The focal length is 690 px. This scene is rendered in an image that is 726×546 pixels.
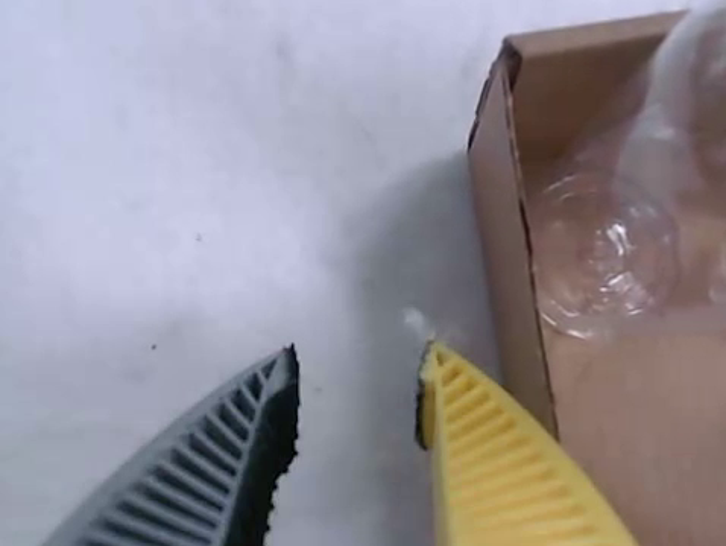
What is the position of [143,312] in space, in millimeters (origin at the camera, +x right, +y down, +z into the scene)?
(-48, 9, 150)

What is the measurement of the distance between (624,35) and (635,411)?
78 millimetres

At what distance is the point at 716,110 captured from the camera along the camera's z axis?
149 mm

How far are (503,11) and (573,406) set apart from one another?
0.091 metres

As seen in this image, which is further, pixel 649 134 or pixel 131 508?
pixel 649 134

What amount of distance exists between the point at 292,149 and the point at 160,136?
3.0 centimetres

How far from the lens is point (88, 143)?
0.154 m

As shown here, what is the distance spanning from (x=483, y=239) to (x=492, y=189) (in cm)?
2.1

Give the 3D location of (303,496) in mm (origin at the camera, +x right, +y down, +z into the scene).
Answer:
(-13, 47, 147)

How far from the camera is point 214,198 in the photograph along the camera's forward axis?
15.4cm

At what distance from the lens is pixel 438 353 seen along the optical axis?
0.130 meters

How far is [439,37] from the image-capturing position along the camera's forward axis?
0.161 meters

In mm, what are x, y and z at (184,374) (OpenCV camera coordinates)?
(-39, 22, 149)

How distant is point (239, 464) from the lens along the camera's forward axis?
3.81 inches

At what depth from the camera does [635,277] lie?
0.496 ft

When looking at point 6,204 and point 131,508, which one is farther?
point 6,204

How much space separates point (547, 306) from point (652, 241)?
28 mm

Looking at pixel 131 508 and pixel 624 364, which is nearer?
pixel 131 508

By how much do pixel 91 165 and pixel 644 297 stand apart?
125 mm

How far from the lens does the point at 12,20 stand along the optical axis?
15.7 cm

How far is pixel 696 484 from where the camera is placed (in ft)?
0.482
